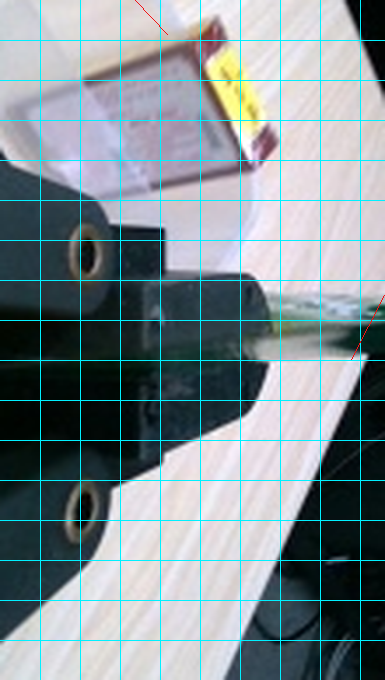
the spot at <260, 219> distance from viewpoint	51.5 centimeters
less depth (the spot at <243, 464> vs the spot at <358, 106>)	the spot at <243, 464>
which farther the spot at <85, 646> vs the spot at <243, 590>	the spot at <243, 590>
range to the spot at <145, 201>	35.3 centimeters
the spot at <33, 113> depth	34.8 centimeters
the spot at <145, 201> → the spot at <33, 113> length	6.5 centimeters
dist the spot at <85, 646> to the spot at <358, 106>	45.8 centimeters
